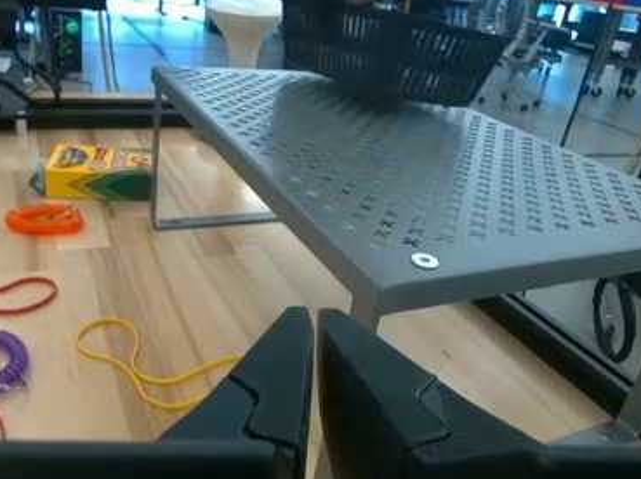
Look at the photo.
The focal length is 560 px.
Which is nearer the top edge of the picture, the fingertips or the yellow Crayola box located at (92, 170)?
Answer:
The yellow Crayola box located at (92, 170) is closer to the top edge than the fingertips.
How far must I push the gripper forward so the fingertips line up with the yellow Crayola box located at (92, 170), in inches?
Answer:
It's 16.1 in.
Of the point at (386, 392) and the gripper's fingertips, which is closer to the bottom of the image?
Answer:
The point at (386, 392) is nearer the bottom of the image than the gripper's fingertips.
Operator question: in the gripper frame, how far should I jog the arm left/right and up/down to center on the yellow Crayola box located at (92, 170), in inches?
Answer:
Go 6.8 in to the left and 2.9 in down.
